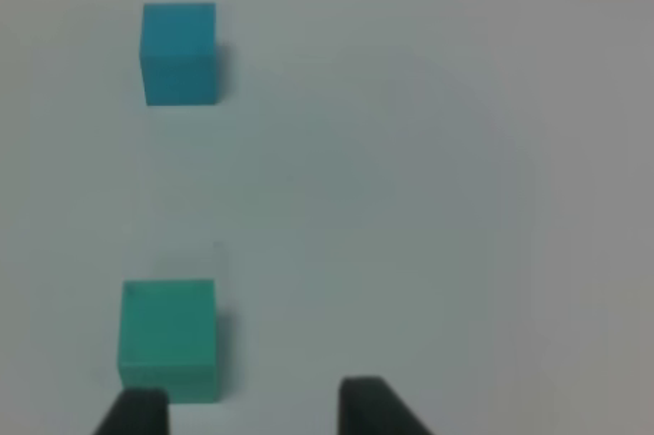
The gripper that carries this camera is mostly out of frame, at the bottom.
I need to line up with the teal cube at column 169, row 339. How far sideways? Reply in plain English. -> 21 mm left, more or less.
Compute the distance from the fingertips to the blue cube at column 178, row 50. Reply in plain English. -> Close to 353 mm.
